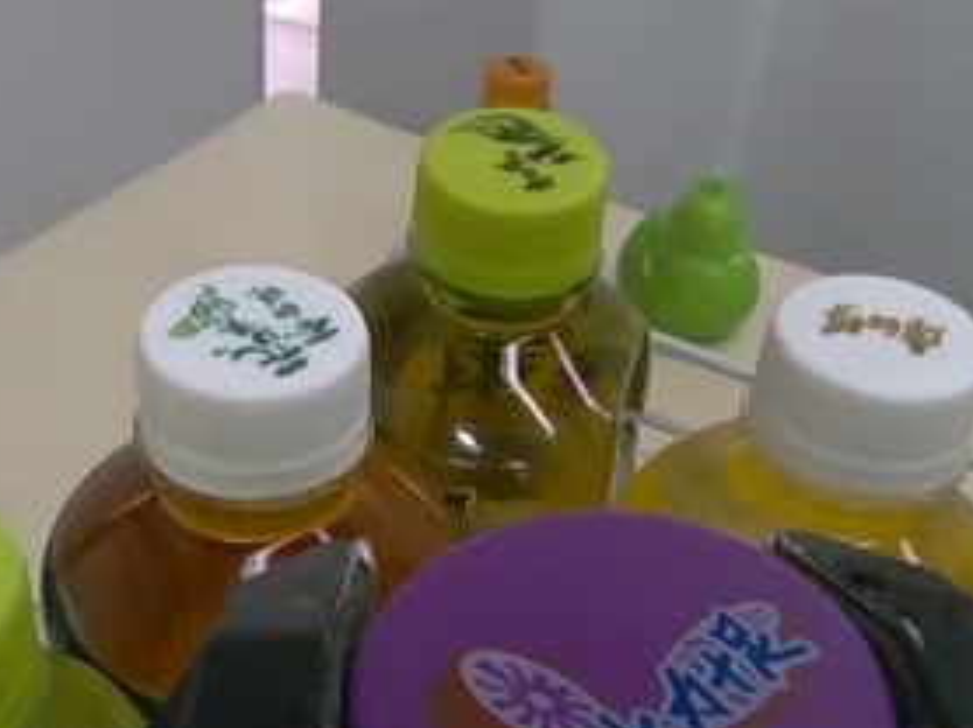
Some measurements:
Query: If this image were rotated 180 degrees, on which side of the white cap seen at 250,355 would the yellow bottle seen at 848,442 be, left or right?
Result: left
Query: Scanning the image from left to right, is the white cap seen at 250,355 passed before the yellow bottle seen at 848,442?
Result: yes
